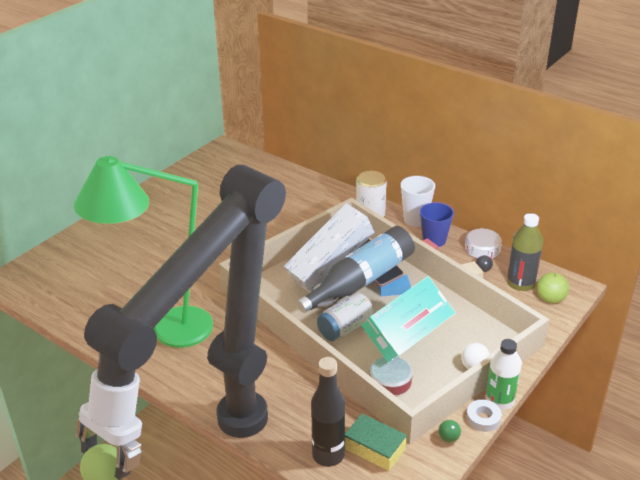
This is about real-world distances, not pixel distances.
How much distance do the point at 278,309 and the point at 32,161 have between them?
70.1cm

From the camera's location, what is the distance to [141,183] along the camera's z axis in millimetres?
2358

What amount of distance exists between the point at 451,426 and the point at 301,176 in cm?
97.4

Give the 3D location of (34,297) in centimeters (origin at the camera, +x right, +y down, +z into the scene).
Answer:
(-64.6, 13.0, 197.8)

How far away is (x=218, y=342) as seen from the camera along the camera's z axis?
156.5cm

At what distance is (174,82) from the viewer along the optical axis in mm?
2327

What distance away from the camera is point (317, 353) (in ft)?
5.779

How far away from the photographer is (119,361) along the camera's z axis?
127.0 cm

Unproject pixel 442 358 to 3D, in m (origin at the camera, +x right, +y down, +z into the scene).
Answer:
(0.253, 0.244, 1.803)

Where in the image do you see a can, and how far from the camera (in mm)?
(483, 243), 2067 mm

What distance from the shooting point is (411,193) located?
6.942ft

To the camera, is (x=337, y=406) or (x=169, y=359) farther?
(x=169, y=359)

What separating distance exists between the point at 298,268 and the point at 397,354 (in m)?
0.354

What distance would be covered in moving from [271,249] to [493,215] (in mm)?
680

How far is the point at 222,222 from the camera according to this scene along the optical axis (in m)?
1.374

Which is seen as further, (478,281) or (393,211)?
(393,211)

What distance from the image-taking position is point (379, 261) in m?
1.888

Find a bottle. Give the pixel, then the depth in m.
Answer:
(328, 417), 1.508 m

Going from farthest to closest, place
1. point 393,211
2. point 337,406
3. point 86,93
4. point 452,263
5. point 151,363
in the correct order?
point 393,211, point 86,93, point 452,263, point 151,363, point 337,406
